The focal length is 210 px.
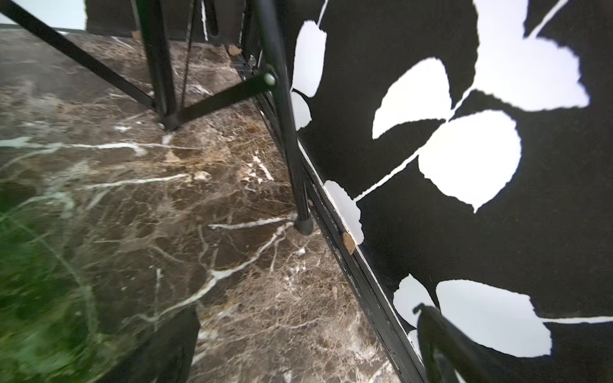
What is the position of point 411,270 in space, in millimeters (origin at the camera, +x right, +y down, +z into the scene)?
(136, 87, 270)

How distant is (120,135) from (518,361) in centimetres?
44.5

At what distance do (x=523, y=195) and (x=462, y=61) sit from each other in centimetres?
11.2

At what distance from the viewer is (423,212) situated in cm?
23.9

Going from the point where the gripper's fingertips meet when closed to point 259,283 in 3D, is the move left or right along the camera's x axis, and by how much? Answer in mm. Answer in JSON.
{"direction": "left", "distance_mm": 48}

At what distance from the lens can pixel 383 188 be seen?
272 millimetres

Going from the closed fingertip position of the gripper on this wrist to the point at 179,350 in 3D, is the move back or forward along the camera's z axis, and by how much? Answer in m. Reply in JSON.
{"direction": "back", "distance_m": 0.018}

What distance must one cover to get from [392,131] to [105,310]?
0.30 metres

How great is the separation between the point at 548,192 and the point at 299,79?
0.31 metres

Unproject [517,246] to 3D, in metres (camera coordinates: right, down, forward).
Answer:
(0.181, 0.039, 0.181)

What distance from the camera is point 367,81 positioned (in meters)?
0.25

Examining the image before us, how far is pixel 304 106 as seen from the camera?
35.2cm

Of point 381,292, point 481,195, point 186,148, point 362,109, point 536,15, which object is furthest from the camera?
point 381,292

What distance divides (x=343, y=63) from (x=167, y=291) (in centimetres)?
29.8

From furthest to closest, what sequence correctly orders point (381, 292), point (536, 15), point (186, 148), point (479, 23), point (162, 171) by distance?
point (381, 292)
point (186, 148)
point (162, 171)
point (479, 23)
point (536, 15)

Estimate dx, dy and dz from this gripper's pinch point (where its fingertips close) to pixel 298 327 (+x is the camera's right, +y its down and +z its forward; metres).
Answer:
(-0.010, 0.067, 0.113)

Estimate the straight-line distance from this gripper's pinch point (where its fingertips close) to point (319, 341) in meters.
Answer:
0.14

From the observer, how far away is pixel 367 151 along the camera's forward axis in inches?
10.93

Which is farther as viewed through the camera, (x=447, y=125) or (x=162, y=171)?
(x=162, y=171)

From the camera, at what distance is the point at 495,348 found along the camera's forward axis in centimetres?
21.5

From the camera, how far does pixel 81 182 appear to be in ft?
0.63

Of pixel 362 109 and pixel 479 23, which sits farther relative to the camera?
pixel 362 109

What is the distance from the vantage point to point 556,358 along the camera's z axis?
180mm

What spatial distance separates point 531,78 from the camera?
15.1cm

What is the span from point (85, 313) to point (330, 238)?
0.23 metres

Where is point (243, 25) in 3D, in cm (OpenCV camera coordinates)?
(-10.3, -27.5, 36.9)

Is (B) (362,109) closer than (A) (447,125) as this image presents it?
No
